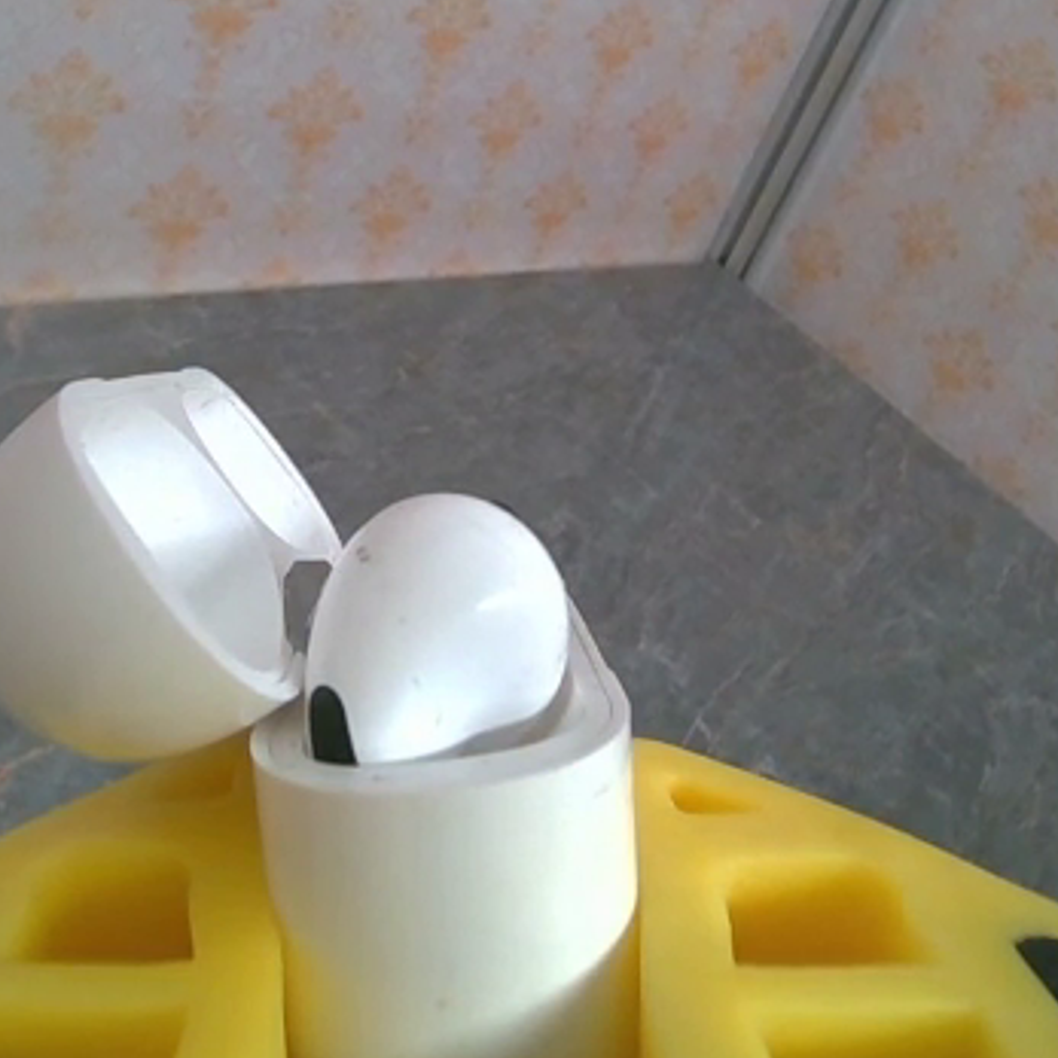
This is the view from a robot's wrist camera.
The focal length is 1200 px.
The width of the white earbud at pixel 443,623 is 0.014m.
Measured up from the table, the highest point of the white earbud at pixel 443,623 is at 0.317m.
